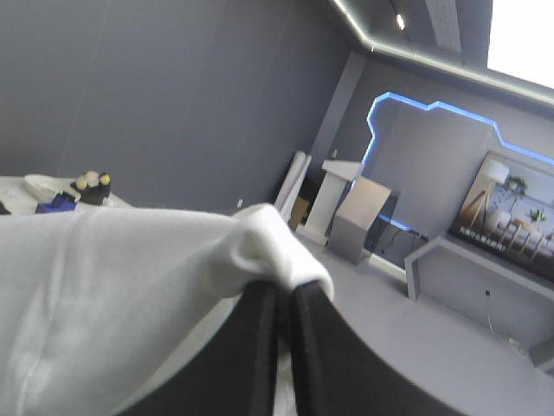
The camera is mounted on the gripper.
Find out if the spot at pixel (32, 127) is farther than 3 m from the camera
no
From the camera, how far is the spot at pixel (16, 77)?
about 1.92 m
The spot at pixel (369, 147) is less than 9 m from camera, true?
yes
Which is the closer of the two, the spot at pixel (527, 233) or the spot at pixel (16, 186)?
the spot at pixel (16, 186)
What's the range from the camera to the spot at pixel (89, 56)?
about 2.17 m
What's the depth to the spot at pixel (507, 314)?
about 3.82 m
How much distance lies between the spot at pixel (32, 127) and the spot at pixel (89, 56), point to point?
about 0.45 m
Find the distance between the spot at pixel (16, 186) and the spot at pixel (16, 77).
about 0.49 m
